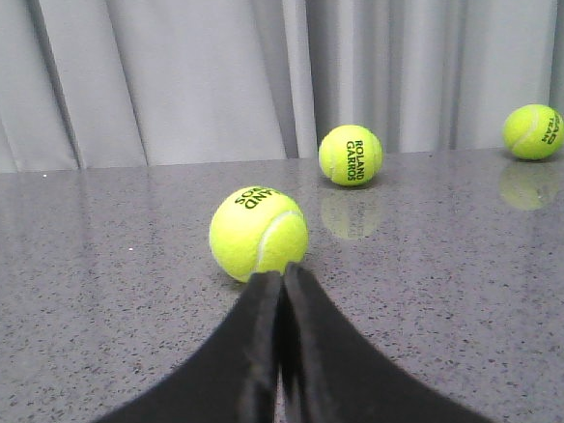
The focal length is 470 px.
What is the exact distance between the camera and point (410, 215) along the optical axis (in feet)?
1.428

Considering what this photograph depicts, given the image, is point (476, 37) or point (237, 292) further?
point (476, 37)

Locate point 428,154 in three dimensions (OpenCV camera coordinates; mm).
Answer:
(196, -77, 632)

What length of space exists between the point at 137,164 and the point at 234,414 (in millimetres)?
647

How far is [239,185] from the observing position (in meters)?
0.556

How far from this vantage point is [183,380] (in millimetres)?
71

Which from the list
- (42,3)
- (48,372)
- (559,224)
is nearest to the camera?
(48,372)

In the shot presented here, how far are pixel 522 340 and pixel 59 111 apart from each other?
2.025ft

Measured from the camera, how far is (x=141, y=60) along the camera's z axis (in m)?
0.616

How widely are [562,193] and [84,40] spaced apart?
574 millimetres

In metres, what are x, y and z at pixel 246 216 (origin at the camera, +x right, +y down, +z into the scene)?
(-0.023, 0.003, 0.305)

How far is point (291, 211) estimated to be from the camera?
31.6cm

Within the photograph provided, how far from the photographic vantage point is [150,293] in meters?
0.336

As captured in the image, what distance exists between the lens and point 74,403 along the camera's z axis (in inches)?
9.44

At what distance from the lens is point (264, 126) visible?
2.099ft

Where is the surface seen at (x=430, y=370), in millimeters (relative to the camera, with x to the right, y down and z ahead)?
(75, 80, 244)

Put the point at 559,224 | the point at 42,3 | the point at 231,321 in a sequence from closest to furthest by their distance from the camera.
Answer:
the point at 231,321 → the point at 559,224 → the point at 42,3

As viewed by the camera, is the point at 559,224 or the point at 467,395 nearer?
the point at 467,395

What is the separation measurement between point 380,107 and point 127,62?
1.132 ft

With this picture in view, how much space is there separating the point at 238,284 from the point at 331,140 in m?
0.226

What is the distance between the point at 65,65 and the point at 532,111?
57.5 cm

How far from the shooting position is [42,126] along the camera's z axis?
64.4cm

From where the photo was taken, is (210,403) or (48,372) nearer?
(210,403)
